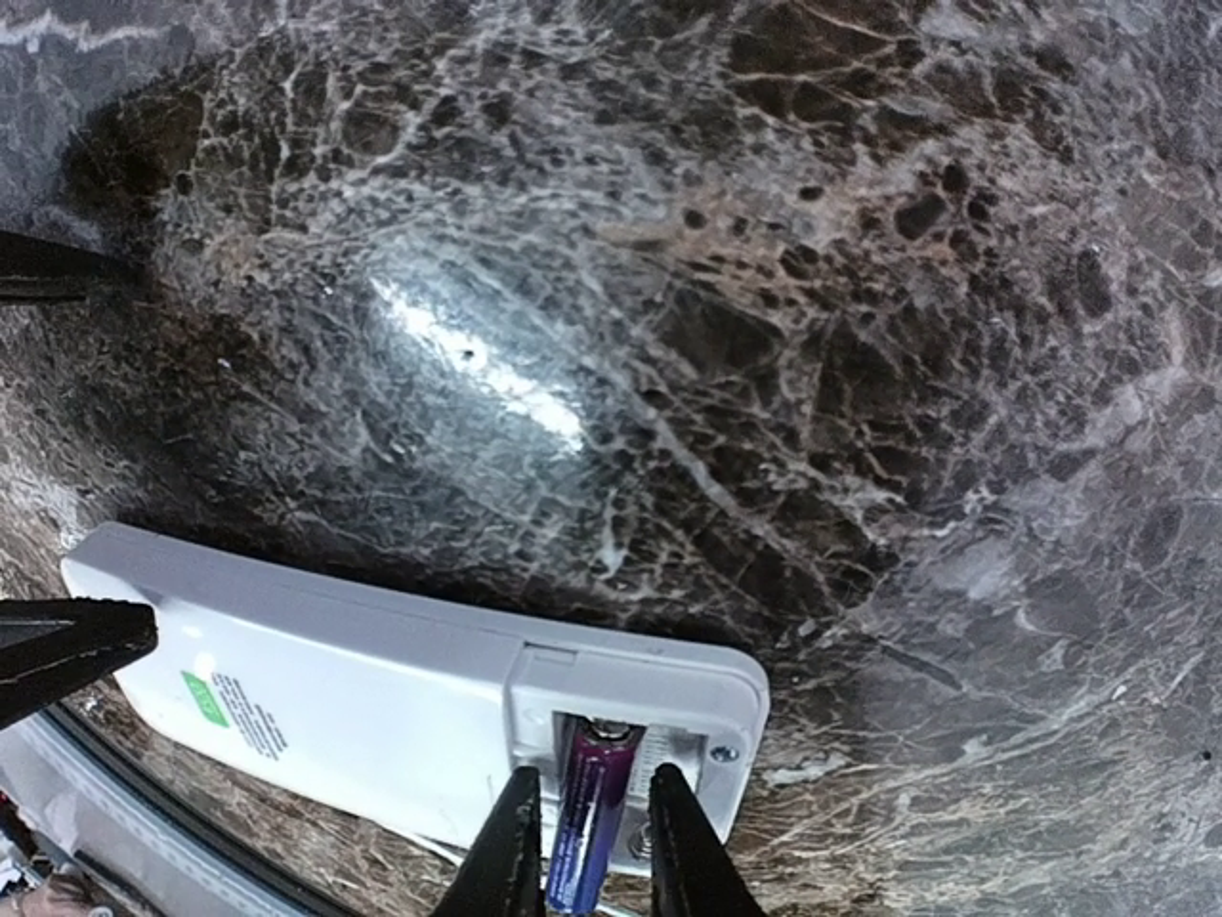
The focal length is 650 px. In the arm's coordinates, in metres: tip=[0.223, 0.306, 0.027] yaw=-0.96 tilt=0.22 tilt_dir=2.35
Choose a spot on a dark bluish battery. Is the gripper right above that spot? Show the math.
Dark bluish battery: pixel (600, 753)
Going straight down, the gripper lands at: (595, 792)
Offset right in the picture: about 0.001 m
Offset up in the picture: about 0.012 m
Picture right, in the arm's axes = (cos(yaw), sin(yaw)) = (cos(-0.96), sin(-0.96)) = (0.574, -0.819)
Picture up, in the arm's axes = (-sin(yaw), cos(yaw)) = (0.819, 0.574)
Move = offset right * picture right + offset up * picture up = 0.001 * (0.574, -0.819) + 0.012 * (0.819, 0.574) = (0.010, 0.006) m
Goal = tip + move = (0.223, 0.306) + (0.010, 0.006) = (0.233, 0.312) m
Length of the move = sqrt(0.010^2 + 0.006^2) = 0.012 m
Lined up (within 0.02 m)? 0.012 < 0.02, so yes
